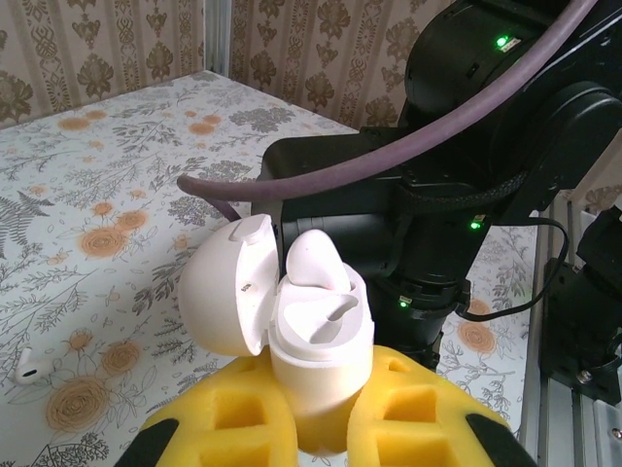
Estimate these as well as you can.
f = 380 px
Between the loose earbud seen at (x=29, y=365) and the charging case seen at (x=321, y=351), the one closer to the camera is the charging case.
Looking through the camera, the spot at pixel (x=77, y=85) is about 61.4 centimetres away.
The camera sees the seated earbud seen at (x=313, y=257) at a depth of 8.7 centimetres.
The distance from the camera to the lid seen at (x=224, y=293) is 6.4 centimetres.
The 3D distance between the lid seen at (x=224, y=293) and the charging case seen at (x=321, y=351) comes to 1.9 centimetres.
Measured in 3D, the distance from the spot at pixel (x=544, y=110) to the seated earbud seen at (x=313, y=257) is 11.0 centimetres.
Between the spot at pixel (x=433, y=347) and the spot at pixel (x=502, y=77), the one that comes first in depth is the spot at pixel (x=502, y=77).
